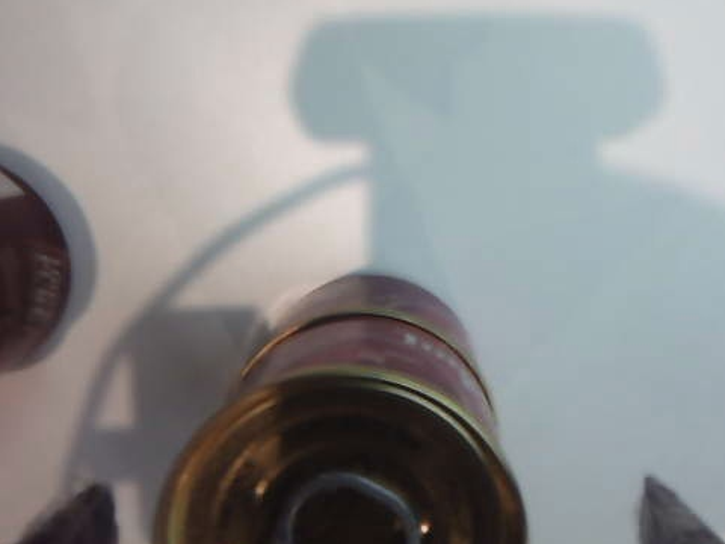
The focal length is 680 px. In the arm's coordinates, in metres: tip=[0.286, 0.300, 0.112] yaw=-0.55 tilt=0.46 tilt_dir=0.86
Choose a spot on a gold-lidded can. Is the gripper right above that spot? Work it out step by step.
Gold-lidded can: at (351, 469)
Going straight down, the gripper lands at: (378, 472)
Gap right in the picture ≈ -0.004 m
Gap up in the picture ≈ 0.000 m
Picture right, in the arm's axes = (cos(yaw), sin(yaw)) = (cos(-0.55), sin(-0.55)) = (0.853, -0.523)
Picture up, in the arm's axes = (-sin(yaw), cos(yaw)) = (0.523, 0.853)
Move = gap right * picture right + gap up * picture up = -0.004 * (0.853, -0.523) + 0.000 * (0.523, 0.853) = (-0.003, 0.002) m
New position = tip + move = (0.286, 0.300) + (-0.003, 0.002) = (0.283, 0.302) m
Distance to move = sqrt((-0.003)^2 + 0.002^2) = 0.004 m
Lined up (within 0.02 m)? 0.004 < 0.02, so yes
